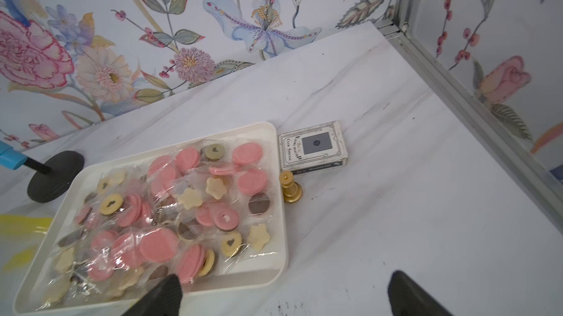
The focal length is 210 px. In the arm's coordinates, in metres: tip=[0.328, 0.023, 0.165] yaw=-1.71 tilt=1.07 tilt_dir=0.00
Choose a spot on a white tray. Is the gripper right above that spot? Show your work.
White tray: at (254, 272)
Where the gripper would land: (317, 308)
Error right in the image: about -0.069 m
Error up in the image: about 0.033 m
Image right, in the arm's axes = (cos(yaw), sin(yaw)) = (cos(-1.71), sin(-1.71)) = (-0.139, -0.990)
Image up, in the arm's axes = (-sin(yaw), cos(yaw)) = (0.990, -0.139)
Move = error right * image right + error up * image up = -0.069 * (-0.139, -0.990) + 0.033 * (0.990, -0.139) = (0.042, 0.064) m
Target = tip + move = (0.328, 0.023) + (0.042, 0.064) = (0.370, 0.087) m
Distance to move = sqrt(0.042^2 + 0.064^2) = 0.077 m
Lined up (within 0.02 m)? 0.077 >= 0.02, so no
